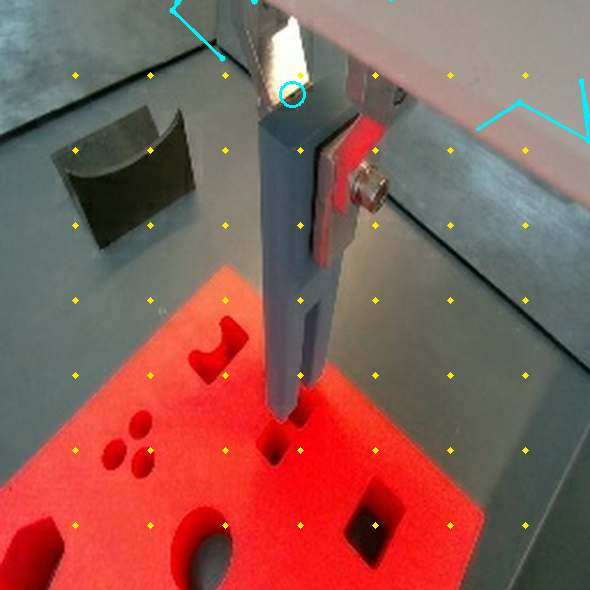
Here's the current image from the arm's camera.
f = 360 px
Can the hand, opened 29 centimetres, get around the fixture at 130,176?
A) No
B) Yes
B) Yes
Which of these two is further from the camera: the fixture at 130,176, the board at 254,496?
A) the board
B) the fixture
B) the fixture
